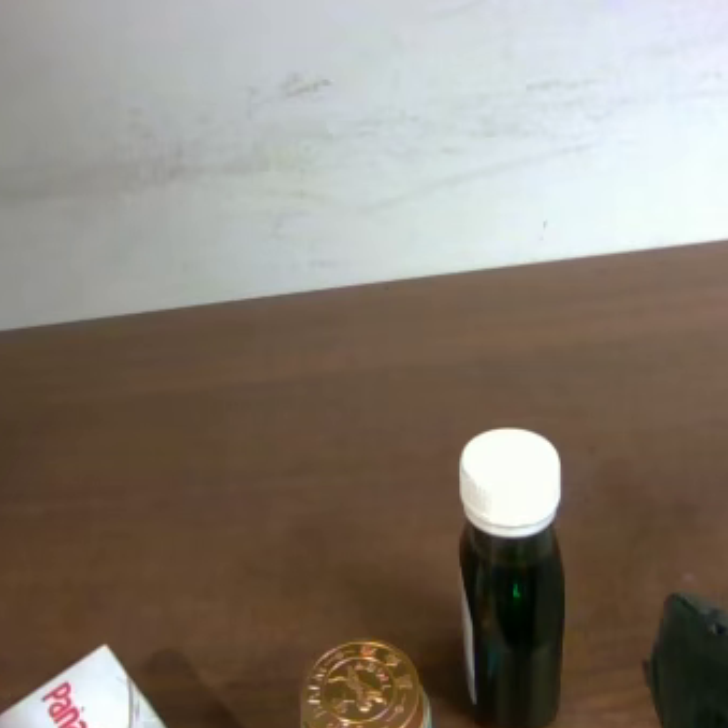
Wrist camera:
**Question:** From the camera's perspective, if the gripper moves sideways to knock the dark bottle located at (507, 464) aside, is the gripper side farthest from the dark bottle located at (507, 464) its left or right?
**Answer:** left

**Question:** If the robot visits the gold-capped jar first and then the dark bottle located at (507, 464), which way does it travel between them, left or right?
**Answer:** right

